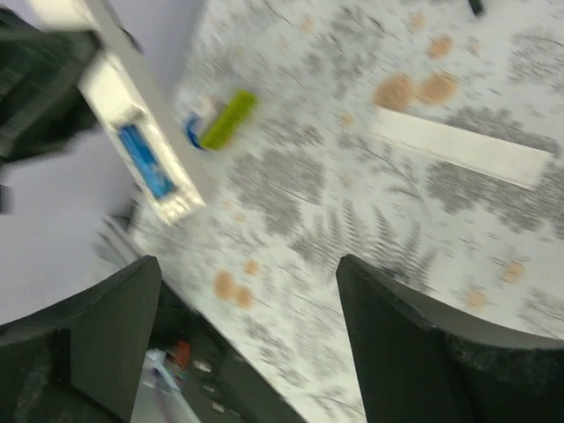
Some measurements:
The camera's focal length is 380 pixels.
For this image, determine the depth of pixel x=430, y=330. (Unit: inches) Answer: 3.0 in
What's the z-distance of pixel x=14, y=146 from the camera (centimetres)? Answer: 19.1 cm
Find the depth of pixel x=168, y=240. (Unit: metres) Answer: 0.592 m
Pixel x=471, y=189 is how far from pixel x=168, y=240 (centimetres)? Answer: 43.3 cm
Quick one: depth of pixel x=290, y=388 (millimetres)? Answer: 413 mm
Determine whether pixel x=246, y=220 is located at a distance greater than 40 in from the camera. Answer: No
